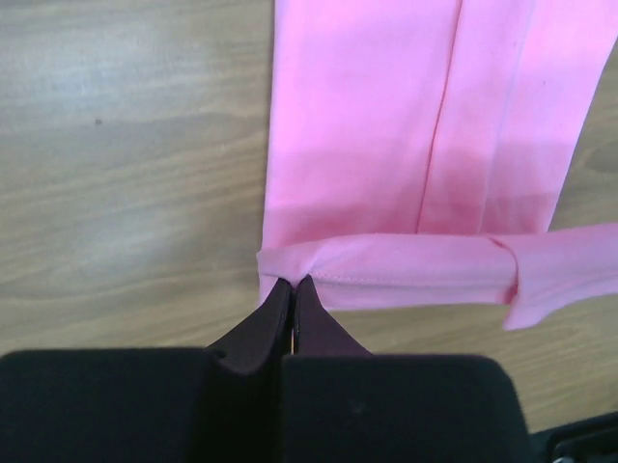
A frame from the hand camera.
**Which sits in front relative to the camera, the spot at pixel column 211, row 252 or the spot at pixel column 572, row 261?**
spot at pixel column 572, row 261

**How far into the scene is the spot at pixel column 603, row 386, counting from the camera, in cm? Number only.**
34.8

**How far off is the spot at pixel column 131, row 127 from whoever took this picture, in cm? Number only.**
19.3

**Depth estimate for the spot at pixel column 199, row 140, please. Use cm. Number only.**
20.1

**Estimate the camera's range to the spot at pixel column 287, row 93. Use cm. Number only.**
19.5

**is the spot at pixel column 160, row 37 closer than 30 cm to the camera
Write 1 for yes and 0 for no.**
1

